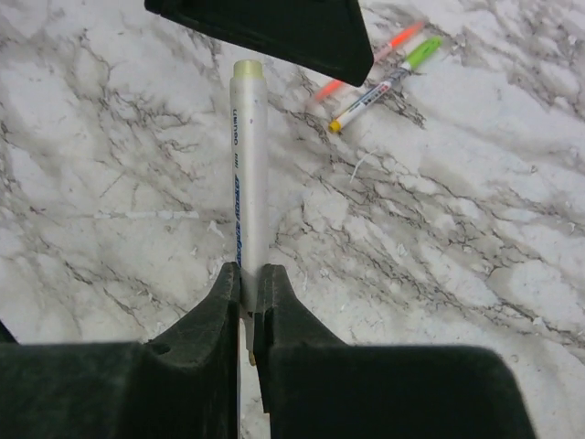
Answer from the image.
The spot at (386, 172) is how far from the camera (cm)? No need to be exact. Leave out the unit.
35
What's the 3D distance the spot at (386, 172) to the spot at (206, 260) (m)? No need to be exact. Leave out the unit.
0.17
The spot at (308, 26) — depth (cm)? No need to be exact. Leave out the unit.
14
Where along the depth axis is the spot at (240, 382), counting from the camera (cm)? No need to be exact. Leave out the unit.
9
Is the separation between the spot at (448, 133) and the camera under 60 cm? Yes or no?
yes
